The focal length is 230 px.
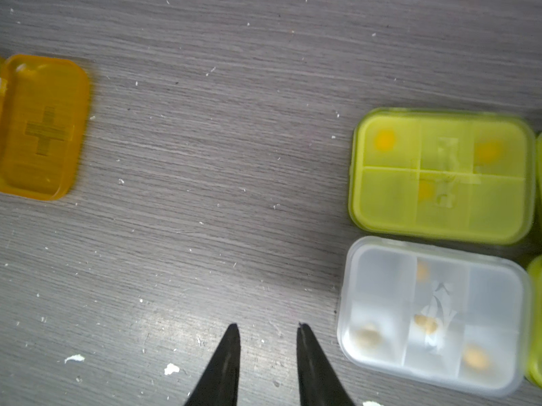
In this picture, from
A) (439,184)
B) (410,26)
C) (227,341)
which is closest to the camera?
(227,341)

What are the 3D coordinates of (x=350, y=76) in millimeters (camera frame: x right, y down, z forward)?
(54, -81, 155)

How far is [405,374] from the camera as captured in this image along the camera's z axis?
12.3 cm

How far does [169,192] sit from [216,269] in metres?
0.063

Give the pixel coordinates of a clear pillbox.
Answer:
[431, 315]

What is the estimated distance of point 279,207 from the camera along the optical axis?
157mm

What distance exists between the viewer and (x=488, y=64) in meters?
0.143

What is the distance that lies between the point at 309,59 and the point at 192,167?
11.0cm

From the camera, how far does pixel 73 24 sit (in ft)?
0.618

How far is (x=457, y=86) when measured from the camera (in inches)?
5.70

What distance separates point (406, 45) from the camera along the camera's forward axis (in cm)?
15.1

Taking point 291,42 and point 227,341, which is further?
point 291,42

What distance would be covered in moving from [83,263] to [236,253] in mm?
119

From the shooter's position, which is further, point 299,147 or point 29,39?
point 29,39

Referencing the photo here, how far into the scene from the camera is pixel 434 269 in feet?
0.403

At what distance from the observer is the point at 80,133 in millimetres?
181

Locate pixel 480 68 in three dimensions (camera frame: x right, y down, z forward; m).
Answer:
(0.135, -0.081, 0.143)

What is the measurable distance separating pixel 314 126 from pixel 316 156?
20 millimetres
